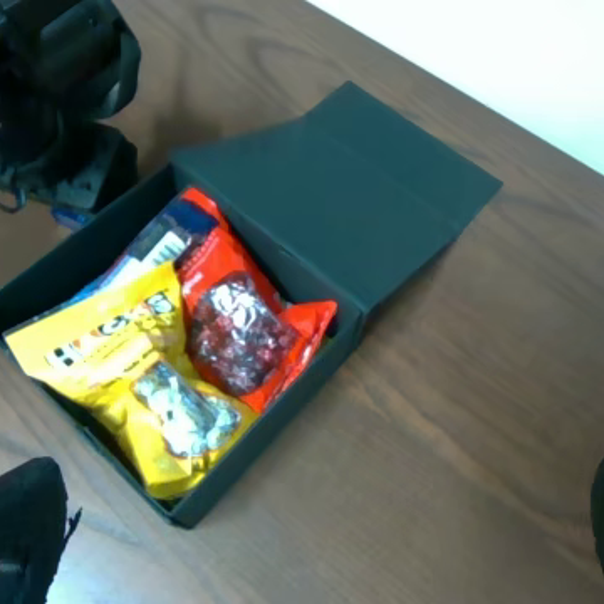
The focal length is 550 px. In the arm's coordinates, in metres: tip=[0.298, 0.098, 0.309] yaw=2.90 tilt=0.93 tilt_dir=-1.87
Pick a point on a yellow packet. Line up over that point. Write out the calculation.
Yellow packet: pixel (99, 349)
Where the gripper would land: (288, 569)
Gap right in the picture ≈ -0.123 m
Gap up in the picture ≈ 0.120 m
Picture right, in the arm's axes = (cos(yaw), sin(yaw)) = (cos(2.90), sin(2.90)) = (-0.971, 0.239)
Picture up, in the arm's axes = (-sin(yaw), cos(yaw)) = (-0.239, -0.971)
Move = gap right * picture right + gap up * picture up = -0.123 * (-0.971, 0.239) + 0.120 * (-0.239, -0.971) = (0.091, -0.146) m
Goal = tip + move = (0.298, 0.098) + (0.091, -0.146) = (0.389, -0.048) m
Length of the move = sqrt(0.091^2 + (-0.146)^2) = 0.172 m
Lined up already (within 0.02 m)? 0.172 >= 0.02, so no
